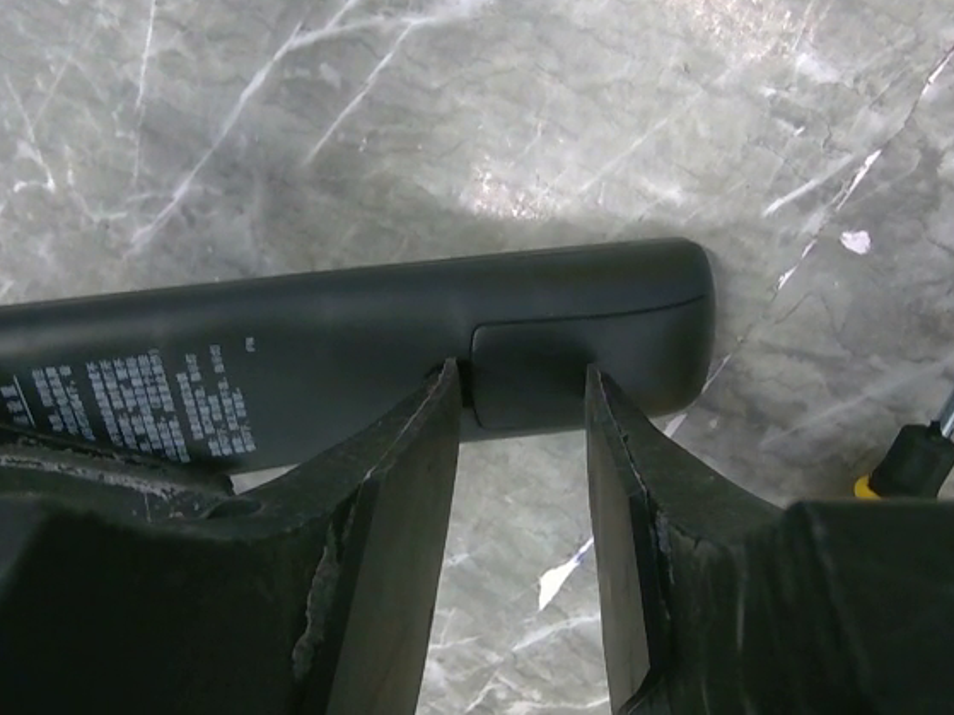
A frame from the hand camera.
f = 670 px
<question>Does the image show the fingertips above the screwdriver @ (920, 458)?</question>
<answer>Yes.</answer>
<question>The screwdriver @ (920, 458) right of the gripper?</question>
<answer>Yes.</answer>
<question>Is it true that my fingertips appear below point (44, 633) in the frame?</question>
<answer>No.</answer>
